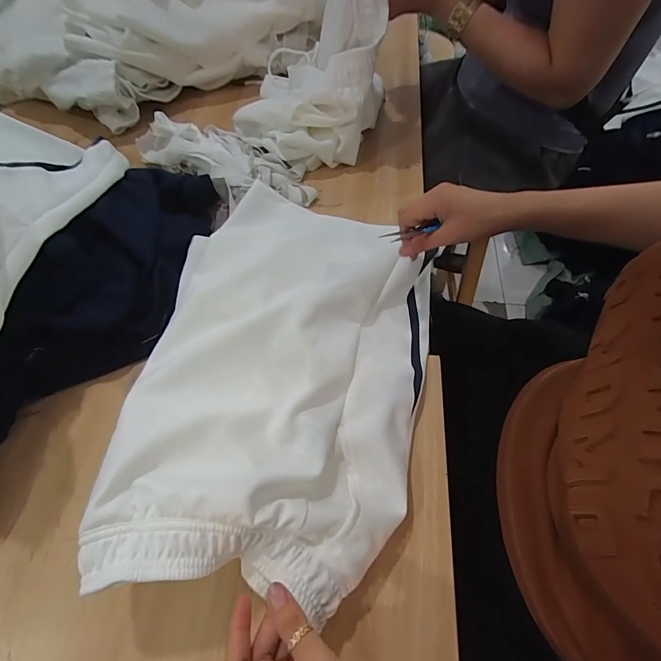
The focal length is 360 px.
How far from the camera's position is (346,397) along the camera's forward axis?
382 millimetres

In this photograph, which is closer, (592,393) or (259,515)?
(592,393)

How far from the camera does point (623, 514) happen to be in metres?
0.168

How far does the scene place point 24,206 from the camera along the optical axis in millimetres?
372

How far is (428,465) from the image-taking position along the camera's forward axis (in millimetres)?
366

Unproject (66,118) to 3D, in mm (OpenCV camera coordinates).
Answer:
(-497, -399, 686)

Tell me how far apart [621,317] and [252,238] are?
0.394 meters

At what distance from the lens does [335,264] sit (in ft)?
1.540

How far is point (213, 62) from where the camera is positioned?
674mm

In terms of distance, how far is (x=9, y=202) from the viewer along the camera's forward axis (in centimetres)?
36.4

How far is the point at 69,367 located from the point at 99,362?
30 mm

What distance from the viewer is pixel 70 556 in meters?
0.331

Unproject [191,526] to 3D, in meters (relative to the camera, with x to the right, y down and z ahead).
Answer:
(-0.102, 0.144, 0.267)

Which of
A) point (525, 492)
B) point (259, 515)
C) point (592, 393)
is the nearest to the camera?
point (592, 393)

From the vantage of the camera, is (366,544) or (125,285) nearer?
(366,544)

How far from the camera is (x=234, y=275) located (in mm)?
432

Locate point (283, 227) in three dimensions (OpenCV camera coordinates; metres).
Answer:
(-0.064, -0.141, 0.500)

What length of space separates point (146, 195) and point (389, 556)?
50.1 cm

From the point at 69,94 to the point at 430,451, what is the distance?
0.793 m

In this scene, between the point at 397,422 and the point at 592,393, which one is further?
the point at 397,422

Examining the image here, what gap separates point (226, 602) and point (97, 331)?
0.301 meters

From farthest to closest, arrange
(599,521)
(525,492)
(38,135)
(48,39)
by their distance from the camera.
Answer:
(48,39)
(38,135)
(525,492)
(599,521)

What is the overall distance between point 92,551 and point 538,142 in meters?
0.749
